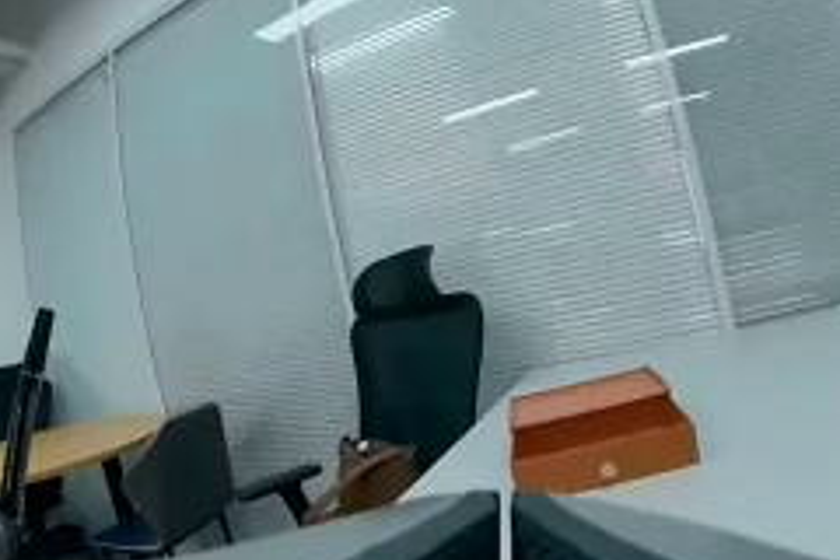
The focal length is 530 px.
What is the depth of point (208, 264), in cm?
187.8
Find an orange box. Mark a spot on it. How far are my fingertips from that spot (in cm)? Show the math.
Where the fingertips would meet: pixel (466, 470), depth ≈ 10.7 cm
Orange box: pixel (628, 442), depth ≈ 62.0 cm
Ahead = object depth - fingertip depth = 62.0 - 10.7 = 51.3 cm
Right of the fingertips ≈ 16.7 cm
Down from the fingertips ≈ 22.2 cm
Total distance = sqrt(ahead^2 + right^2 + down^2) = sqrt(51.3^2 + 16.7^2 + 22.2^2) = 58.3 cm
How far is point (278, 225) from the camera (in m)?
1.76
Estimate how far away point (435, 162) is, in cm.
157.9
